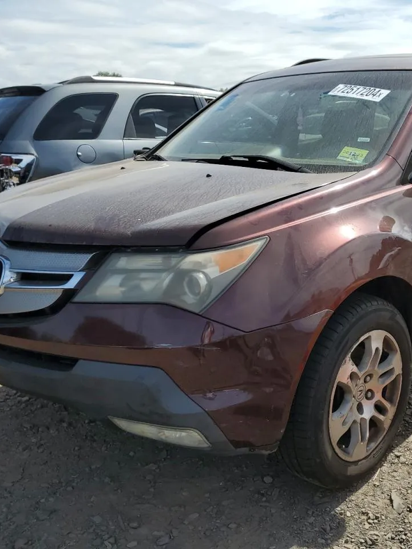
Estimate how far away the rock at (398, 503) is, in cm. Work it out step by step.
Edges: (393, 490), (400, 513)
Actual span: about 10.0 cm
Span in the image = sqrt((400 - 393)^2 + (513 - 490)^2) = 24 px
Focal length: about 610 px
Distance from the camera = focal length * actual span / span in the image = 610 * 10.0 / 24 = 254.2 cm
